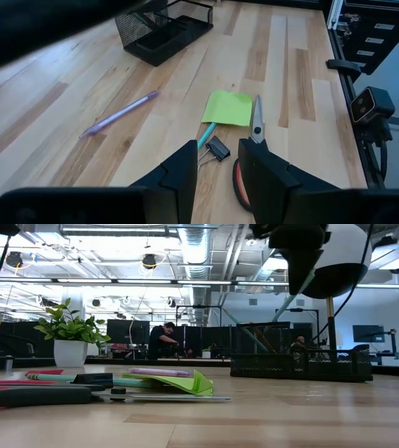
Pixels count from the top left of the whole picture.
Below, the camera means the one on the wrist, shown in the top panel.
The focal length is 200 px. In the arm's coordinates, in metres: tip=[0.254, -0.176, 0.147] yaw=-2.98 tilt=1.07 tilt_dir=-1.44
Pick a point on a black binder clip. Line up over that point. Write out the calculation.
Black binder clip: pixel (217, 149)
Where the gripper would land: (204, 222)
Gap right in the picture ≈ 0.019 m
Gap up in the picture ≈ 0.091 m
Picture right, in the arm's axes = (cos(yaw), sin(yaw)) = (cos(-2.98), sin(-2.98)) = (-0.987, -0.161)
Picture up, in the arm's axes = (-sin(yaw), cos(yaw)) = (0.161, -0.987)
Move = gap right × picture right + gap up × picture up = 0.019 × (-0.987, -0.161) + 0.091 × (0.161, -0.987) = (-0.004, -0.093) m
Goal = tip + move = (0.254, -0.176) + (-0.004, -0.093) = (0.250, -0.269) m
Distance to move = √((-0.004)² + (-0.093)²) = 0.093 m
Lined up before the move (within 0.02 m)? 0.093 ≥ 0.02, so no
